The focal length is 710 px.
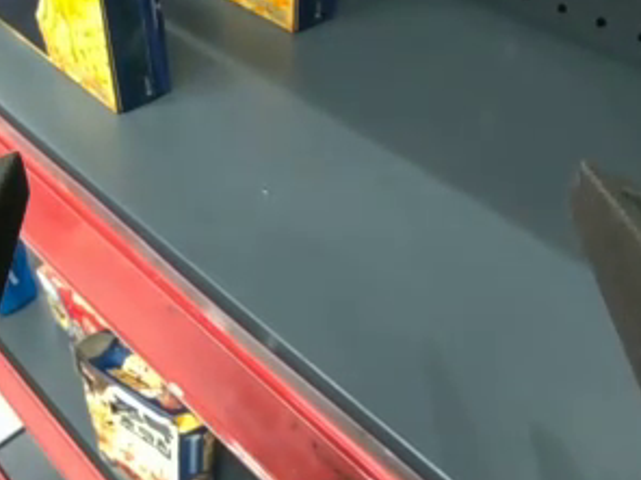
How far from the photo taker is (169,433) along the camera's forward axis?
0.497 m

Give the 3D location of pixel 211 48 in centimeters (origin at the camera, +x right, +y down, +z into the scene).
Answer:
(-6.6, -11.8, 42.1)

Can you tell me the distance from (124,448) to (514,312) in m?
0.394

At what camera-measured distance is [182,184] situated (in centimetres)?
33.6

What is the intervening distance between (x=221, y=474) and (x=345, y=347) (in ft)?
1.311

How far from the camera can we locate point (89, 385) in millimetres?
537

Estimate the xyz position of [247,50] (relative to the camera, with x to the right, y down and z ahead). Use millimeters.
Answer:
(-43, -116, 421)

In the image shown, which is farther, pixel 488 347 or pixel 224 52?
pixel 224 52

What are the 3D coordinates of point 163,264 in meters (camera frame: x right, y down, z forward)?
(-0.069, 0.011, 0.306)

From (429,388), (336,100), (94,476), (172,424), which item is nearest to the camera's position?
(429,388)

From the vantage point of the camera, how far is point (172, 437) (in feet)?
1.637

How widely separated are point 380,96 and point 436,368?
0.577 feet

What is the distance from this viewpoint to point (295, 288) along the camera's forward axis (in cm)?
29.8

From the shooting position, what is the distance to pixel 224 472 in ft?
2.067

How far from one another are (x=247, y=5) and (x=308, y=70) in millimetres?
84

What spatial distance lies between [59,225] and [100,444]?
1.083 ft

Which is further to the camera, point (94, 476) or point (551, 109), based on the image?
point (94, 476)

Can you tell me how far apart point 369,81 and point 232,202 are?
126mm

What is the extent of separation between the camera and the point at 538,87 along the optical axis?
1.338 ft

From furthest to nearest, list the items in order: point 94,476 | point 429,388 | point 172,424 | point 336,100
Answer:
point 94,476 → point 172,424 → point 336,100 → point 429,388

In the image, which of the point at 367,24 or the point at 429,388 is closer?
the point at 429,388

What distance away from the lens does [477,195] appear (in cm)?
34.5

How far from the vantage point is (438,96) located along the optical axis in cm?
39.8
